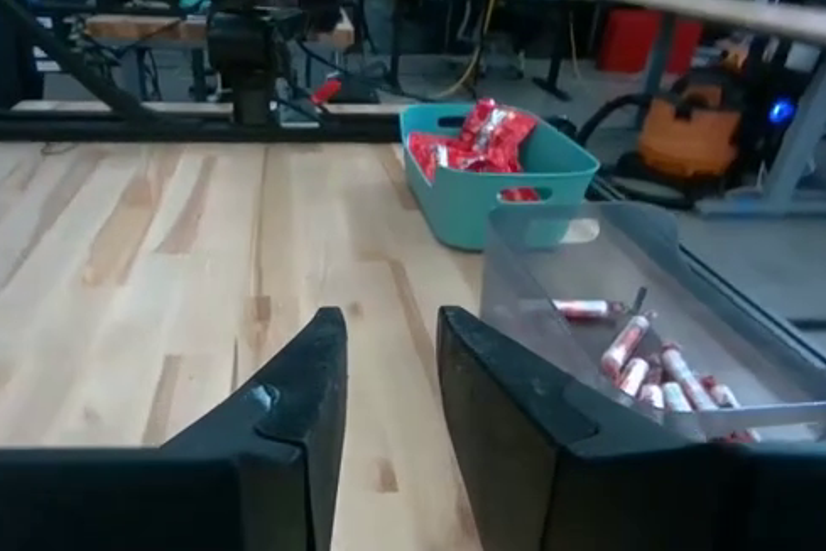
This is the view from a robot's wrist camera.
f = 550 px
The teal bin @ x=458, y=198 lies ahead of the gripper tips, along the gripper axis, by 34 cm.
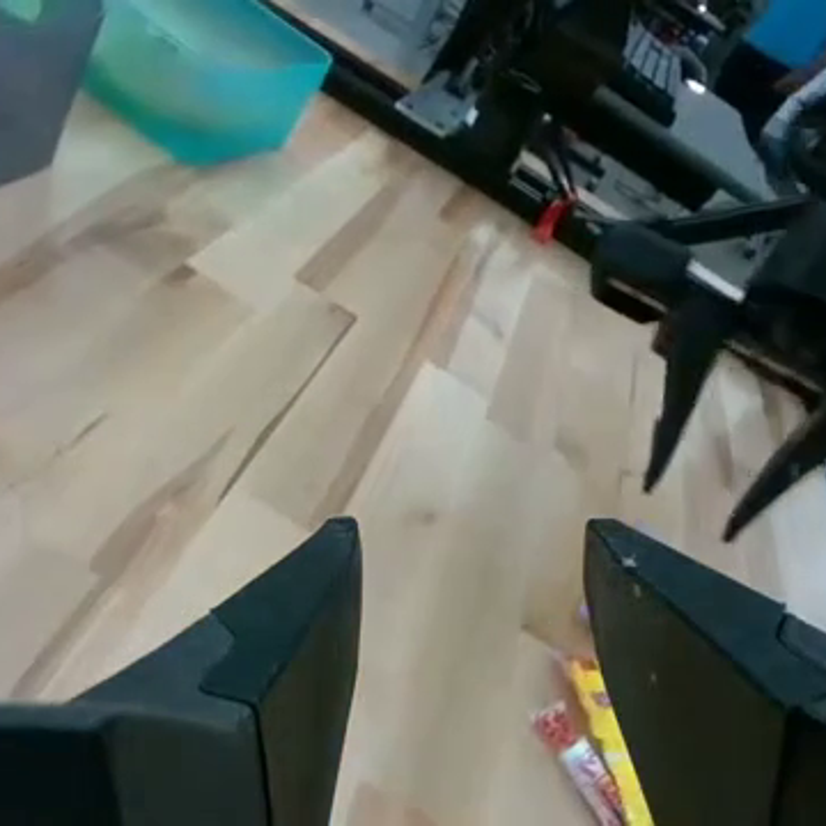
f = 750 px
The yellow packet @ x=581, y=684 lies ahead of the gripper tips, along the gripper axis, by 15 cm.
